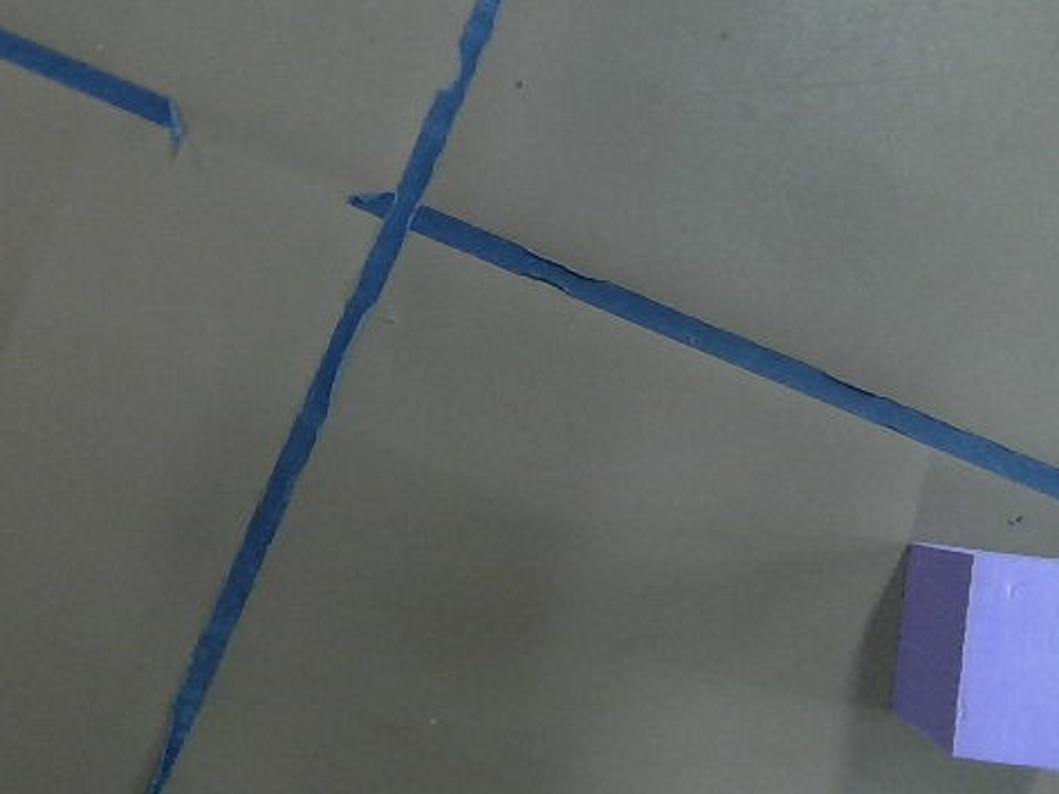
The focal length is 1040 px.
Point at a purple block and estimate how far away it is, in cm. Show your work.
Position in the image: (1030, 658)
Opposite edges: (1019, 763), (1045, 558)
Span in the image = sqrt((1045 - 1019)^2 + (763 - 558)^2) = 207 px
Actual span ≈ 6.0 cm
Distance from the camera = focal length * actual span / span in the image = 1040 * 6.0 / 207 = 30.1 cm
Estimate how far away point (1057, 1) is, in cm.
36.2
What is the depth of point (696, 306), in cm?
36.3
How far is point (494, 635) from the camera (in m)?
0.363
